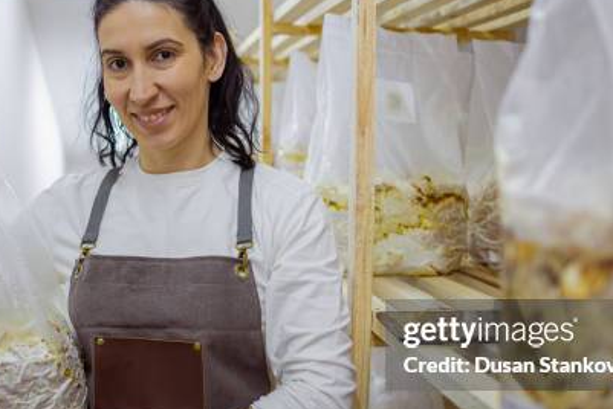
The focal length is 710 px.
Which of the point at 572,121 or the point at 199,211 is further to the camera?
the point at 199,211

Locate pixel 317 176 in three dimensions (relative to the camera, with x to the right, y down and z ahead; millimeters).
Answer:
(23, -60, 1508)

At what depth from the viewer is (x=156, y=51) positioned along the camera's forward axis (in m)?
1.00

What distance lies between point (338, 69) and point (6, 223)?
80cm

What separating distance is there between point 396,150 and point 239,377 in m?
0.62

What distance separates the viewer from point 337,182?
1.49m

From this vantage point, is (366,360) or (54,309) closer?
(54,309)

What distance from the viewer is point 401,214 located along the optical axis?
56.2 inches

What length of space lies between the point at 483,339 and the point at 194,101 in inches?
20.8

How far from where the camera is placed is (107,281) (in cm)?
101

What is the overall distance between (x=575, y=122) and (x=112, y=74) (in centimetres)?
78

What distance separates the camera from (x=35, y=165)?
3.27 meters

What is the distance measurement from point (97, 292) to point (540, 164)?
77 centimetres

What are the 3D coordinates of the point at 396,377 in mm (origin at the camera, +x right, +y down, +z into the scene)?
(172, 330, 1330)

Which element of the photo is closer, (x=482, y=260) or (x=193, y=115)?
(x=193, y=115)

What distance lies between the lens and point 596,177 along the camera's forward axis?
1.18 ft

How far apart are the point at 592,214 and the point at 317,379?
621 millimetres

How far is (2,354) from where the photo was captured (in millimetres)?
796

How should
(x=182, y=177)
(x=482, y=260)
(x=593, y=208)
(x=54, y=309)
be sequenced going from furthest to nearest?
(x=482, y=260)
(x=182, y=177)
(x=54, y=309)
(x=593, y=208)

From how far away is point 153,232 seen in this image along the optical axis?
104cm

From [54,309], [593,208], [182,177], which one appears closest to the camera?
[593,208]

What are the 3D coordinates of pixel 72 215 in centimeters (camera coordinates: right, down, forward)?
(-37, 2, 111)

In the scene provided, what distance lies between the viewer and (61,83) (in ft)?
11.8
